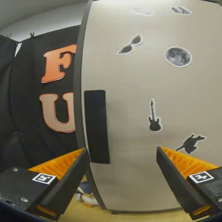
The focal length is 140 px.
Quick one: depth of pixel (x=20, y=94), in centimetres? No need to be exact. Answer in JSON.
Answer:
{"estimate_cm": 75}
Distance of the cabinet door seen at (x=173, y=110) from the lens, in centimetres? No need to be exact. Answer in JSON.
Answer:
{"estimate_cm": 21}
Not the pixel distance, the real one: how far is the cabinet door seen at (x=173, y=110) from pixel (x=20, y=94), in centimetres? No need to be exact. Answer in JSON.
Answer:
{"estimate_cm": 88}
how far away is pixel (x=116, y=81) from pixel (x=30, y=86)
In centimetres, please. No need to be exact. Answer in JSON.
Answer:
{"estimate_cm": 75}
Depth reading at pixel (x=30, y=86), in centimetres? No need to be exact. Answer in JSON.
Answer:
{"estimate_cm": 76}
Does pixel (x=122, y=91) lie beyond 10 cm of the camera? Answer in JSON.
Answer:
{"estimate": true}
